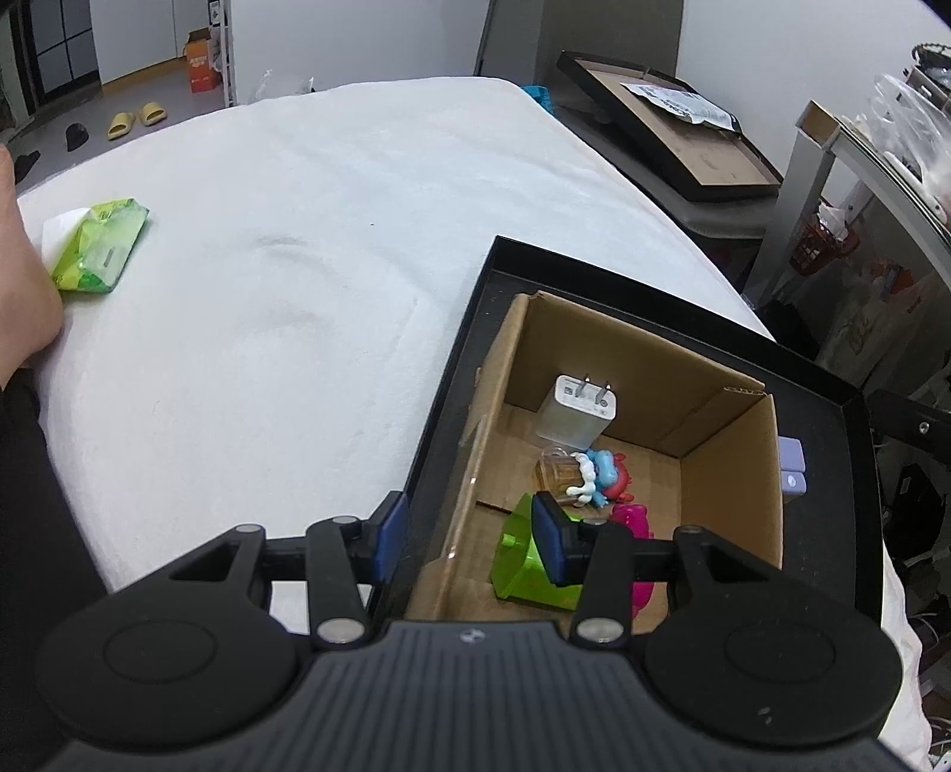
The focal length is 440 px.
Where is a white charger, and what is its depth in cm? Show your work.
Pixel: (577, 410)
Endpoints: (544, 400), (606, 426)
Span in pixels = √((606 − 544)² + (426 − 400)²) = 67 px
Physical span ≈ 3.8 cm
Distance from the camera = focal length × physical span / span in pixels = 440 × 3.8 / 67 = 25.0 cm
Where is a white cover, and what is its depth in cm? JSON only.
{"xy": [298, 297], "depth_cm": 30.5}
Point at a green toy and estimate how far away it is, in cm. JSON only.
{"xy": [517, 565], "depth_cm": 19.3}
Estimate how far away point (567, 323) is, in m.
0.213
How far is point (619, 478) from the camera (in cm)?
24.3
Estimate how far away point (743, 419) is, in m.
0.223
